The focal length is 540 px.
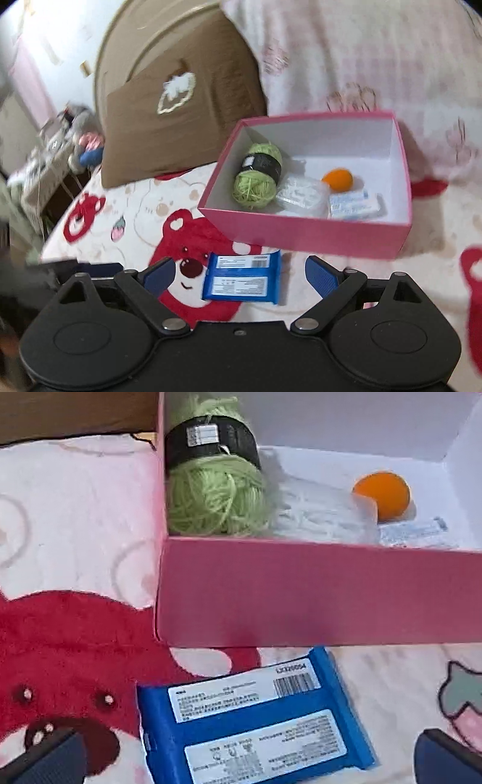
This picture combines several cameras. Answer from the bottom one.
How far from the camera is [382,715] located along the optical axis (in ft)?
1.116

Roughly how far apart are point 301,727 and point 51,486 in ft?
0.855

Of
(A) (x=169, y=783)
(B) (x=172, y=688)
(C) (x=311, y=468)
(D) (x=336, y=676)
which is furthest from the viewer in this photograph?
(C) (x=311, y=468)

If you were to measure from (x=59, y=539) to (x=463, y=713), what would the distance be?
31.1 centimetres

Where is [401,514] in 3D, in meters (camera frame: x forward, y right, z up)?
(0.429, 0.131, 0.060)

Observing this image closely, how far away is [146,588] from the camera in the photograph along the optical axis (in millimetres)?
367

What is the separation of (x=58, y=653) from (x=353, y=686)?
0.630 feet

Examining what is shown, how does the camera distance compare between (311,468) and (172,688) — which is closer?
(172,688)

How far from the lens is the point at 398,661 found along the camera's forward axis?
0.368 m

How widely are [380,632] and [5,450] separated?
0.327 m

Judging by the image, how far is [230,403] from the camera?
0.382m

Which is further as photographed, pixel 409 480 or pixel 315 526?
pixel 409 480

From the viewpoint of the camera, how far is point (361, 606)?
0.323 meters

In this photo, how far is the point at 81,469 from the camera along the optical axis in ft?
1.360

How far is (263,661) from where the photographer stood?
351 millimetres

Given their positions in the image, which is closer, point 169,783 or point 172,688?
point 169,783

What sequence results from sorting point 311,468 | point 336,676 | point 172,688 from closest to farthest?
1. point 172,688
2. point 336,676
3. point 311,468

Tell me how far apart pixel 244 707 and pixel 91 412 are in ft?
0.889

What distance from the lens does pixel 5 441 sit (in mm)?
410

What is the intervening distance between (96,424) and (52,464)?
5.2 centimetres

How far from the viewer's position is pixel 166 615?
313 mm

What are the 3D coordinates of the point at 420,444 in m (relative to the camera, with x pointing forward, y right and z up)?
(0.484, 0.170, 0.137)

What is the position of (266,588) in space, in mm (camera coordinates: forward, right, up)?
(299, 14, 0)
